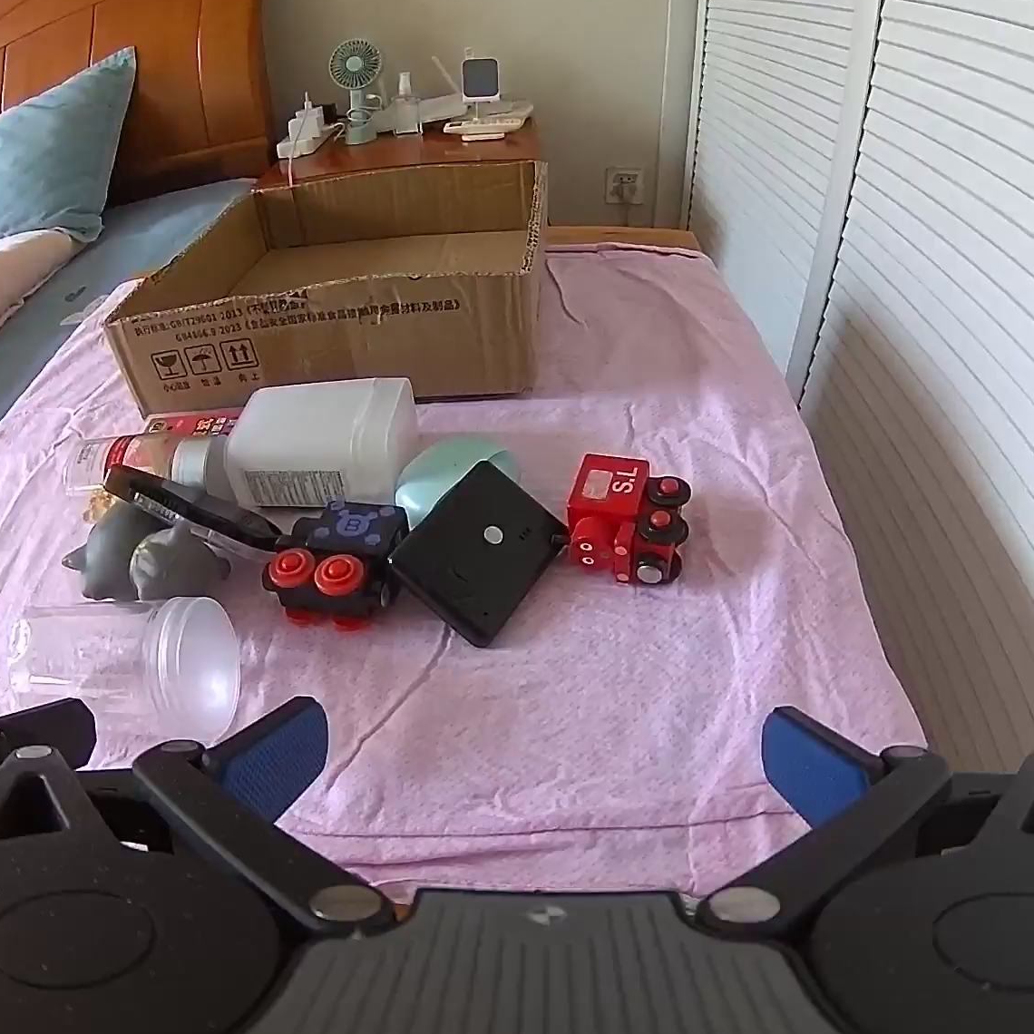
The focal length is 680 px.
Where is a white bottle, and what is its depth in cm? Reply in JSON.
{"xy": [305, 447], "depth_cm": 28.8}
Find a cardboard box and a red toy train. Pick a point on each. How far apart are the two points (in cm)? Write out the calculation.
Cardboard box: at (229, 332), depth ≈ 32.4 cm
Red toy train: at (627, 524), depth ≈ 27.0 cm
Offset across the image ≈ 23.0 cm
Depth offset = 32.4 - 27.0 = 5.4 cm
Distance = √(offset across the image² + depth offset²) = √(23.0² + 5.4²) = 23.6 cm
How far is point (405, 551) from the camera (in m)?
0.255
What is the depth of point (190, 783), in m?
0.076
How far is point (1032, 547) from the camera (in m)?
0.373
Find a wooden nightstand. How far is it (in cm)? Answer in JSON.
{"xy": [385, 152], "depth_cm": 97.6}
